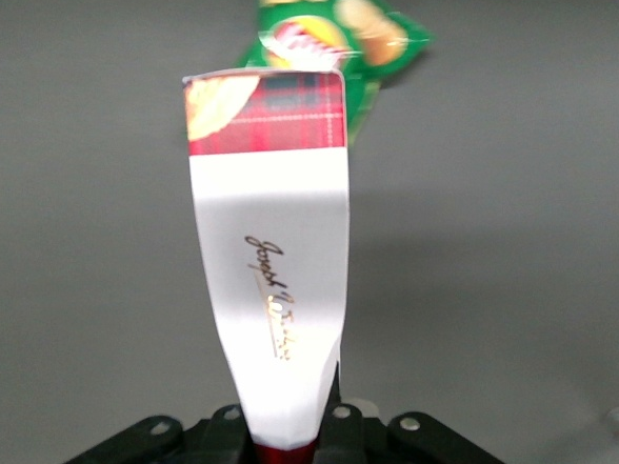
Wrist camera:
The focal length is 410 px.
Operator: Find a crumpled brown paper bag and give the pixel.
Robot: No crumpled brown paper bag visible
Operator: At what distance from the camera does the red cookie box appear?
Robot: 0.111 metres
